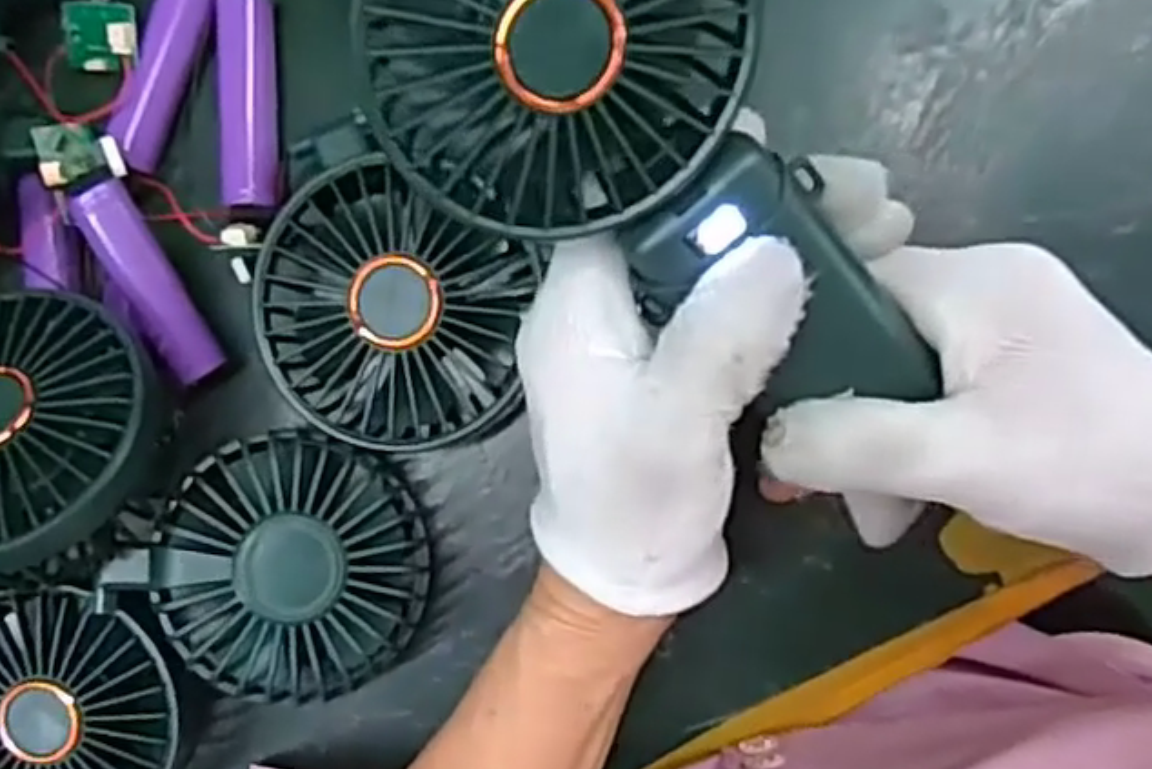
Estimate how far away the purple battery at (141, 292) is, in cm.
35.4
